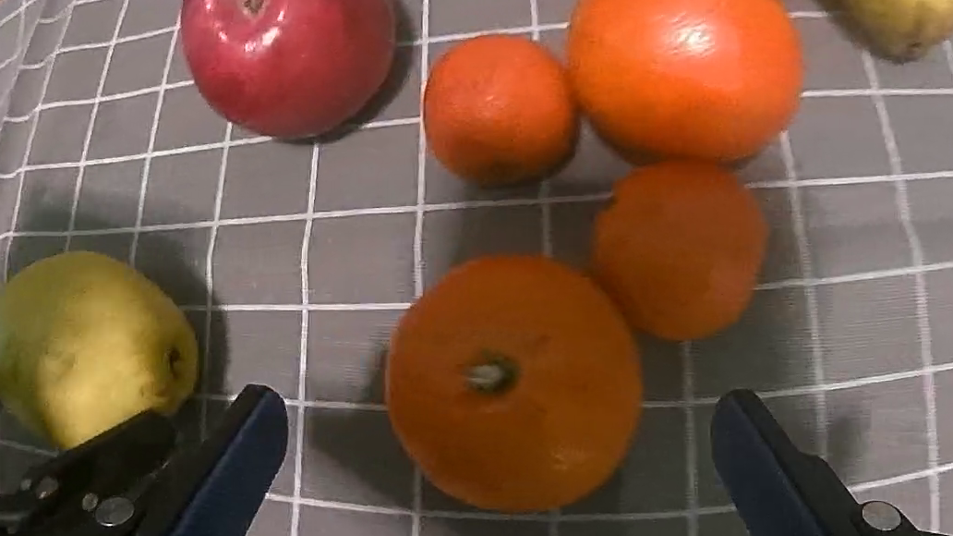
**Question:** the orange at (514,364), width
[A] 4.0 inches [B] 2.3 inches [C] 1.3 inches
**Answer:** B

